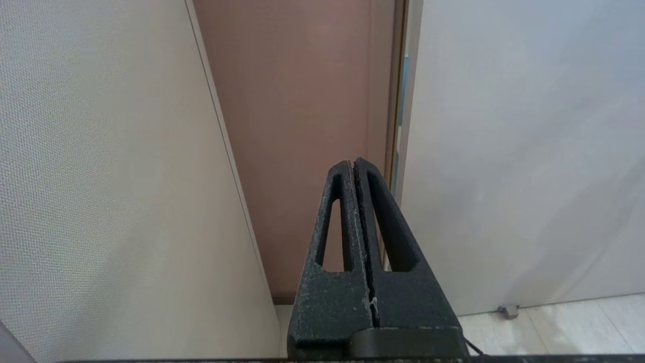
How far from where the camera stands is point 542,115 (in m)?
0.51

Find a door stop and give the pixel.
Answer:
(506,311)

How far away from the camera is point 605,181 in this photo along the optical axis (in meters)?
0.60

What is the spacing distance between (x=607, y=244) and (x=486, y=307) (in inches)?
11.94

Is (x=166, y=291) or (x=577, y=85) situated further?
(x=577, y=85)

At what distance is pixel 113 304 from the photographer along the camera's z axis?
0.23 meters

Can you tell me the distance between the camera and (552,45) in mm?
446

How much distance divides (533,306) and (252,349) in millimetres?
729

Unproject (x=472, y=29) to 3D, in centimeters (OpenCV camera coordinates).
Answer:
(19.7, -20.2, 43.0)

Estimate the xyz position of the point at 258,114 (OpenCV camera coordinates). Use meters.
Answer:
(-0.121, -0.130, 0.612)

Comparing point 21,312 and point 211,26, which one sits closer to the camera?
point 21,312

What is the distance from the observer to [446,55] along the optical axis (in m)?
0.45

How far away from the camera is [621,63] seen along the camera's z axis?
1.529ft

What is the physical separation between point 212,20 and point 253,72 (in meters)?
0.10

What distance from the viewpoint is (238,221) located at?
0.55 m

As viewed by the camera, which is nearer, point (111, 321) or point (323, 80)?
point (111, 321)

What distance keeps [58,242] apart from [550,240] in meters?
0.82

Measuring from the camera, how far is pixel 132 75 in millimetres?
272
